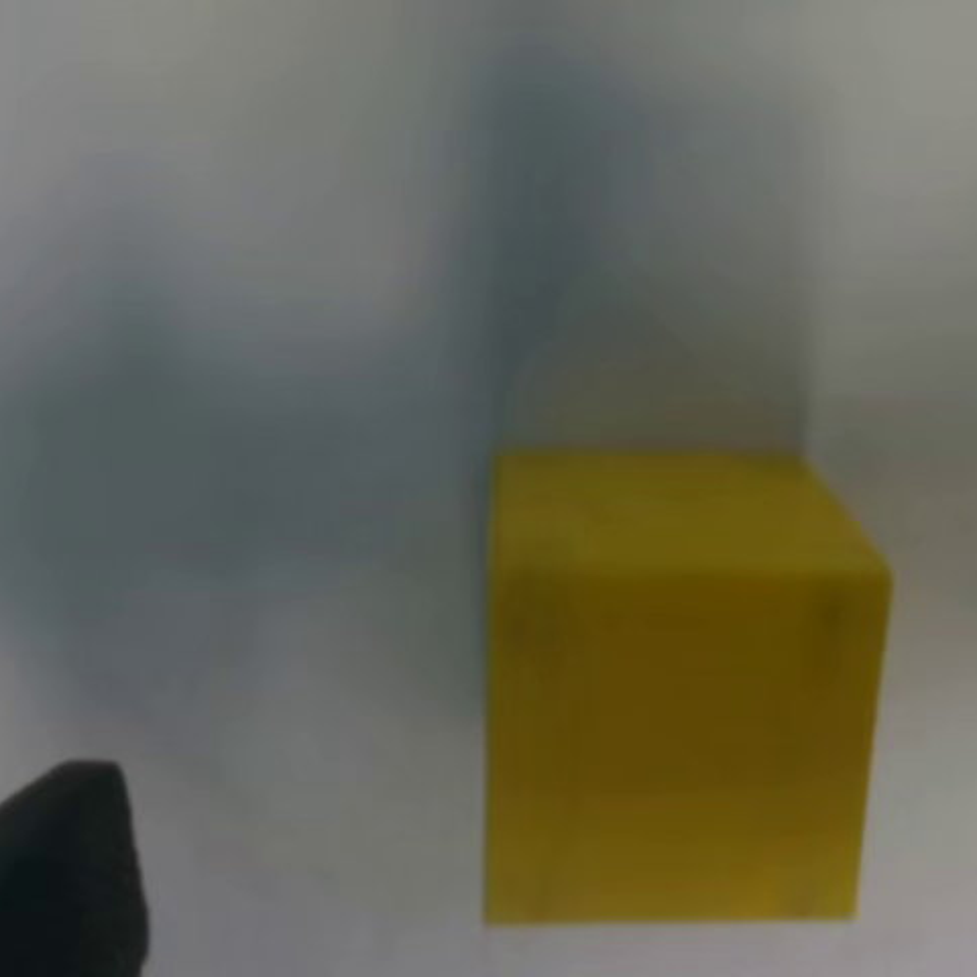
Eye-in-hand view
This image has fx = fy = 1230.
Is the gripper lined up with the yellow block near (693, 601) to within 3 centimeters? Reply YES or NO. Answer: YES.
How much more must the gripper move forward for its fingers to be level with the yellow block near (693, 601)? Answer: 1.2 centimeters.
